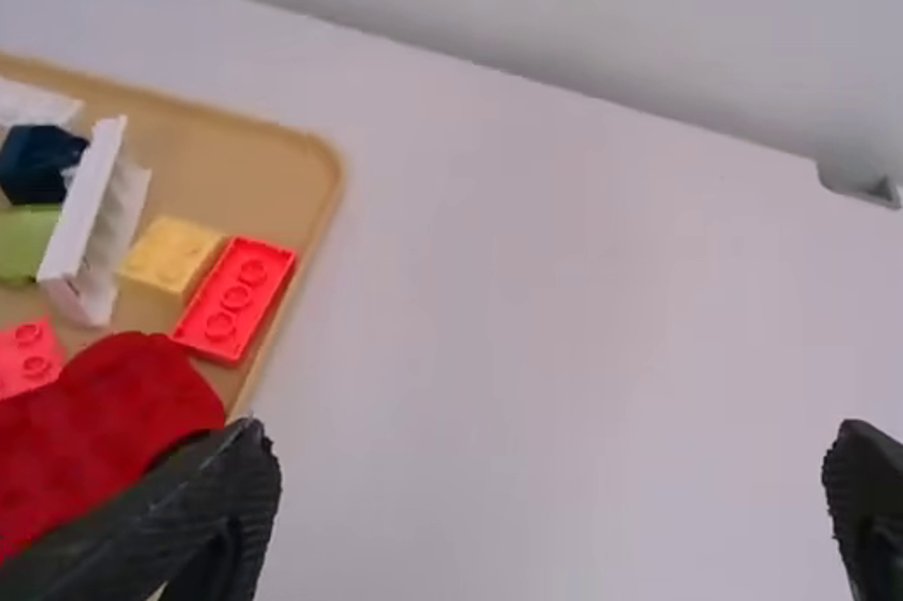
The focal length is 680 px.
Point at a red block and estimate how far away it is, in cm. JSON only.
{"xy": [236, 300], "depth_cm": 31.6}
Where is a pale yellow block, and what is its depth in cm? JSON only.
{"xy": [174, 257], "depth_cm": 31.1}
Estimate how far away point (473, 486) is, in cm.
29.7
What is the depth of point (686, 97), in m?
0.518
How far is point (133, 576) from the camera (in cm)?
6.4
